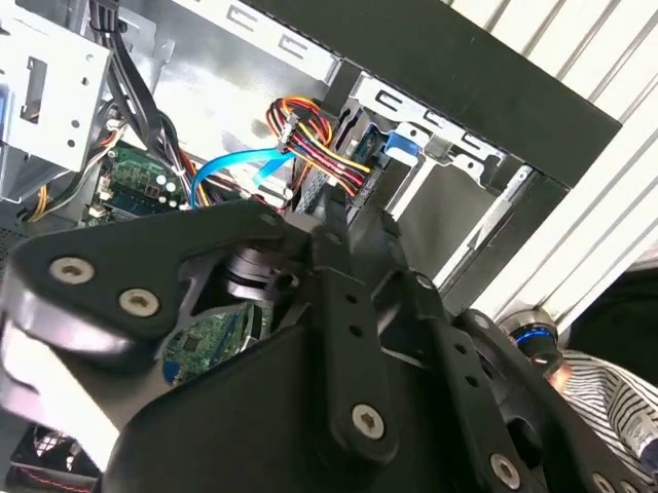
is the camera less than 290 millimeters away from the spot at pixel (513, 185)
Yes.

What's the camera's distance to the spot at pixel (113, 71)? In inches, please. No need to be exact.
Approximately 8 inches.

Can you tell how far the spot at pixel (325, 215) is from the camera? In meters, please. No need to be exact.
Approximately 0.13 meters.

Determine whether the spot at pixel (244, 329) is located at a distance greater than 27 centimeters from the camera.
Yes.

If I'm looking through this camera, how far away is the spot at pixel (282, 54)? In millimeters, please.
Approximately 167 millimeters.

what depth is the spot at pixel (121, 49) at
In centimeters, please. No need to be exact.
Approximately 20 centimeters.

